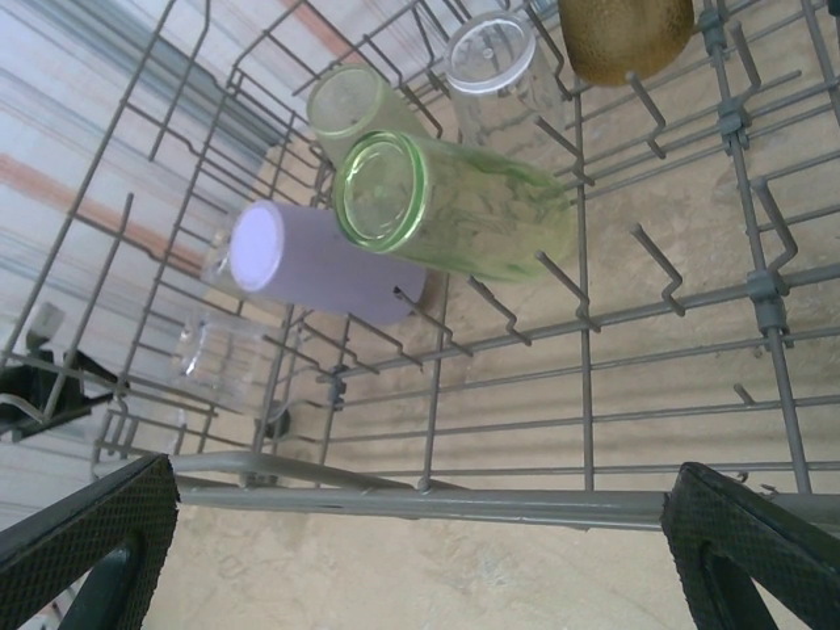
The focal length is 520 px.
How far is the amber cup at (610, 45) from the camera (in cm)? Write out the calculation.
Real span ≈ 6.8 cm
Edges: (565, 45), (685, 45)
Span in pixels = 685 - 565 = 120 px
Depth = focal length × real span / span in pixels = 520 × 6.8 / 120 = 29.5 cm
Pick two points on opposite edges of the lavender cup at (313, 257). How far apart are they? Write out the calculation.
Real span ≈ 14.6 cm
Edges: (231, 237), (423, 285)
Span in pixels = √((423 - 231)² + (285 - 237)²) = 198 px
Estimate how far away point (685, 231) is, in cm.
31.3
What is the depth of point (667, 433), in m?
0.27
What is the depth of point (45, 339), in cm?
53.4
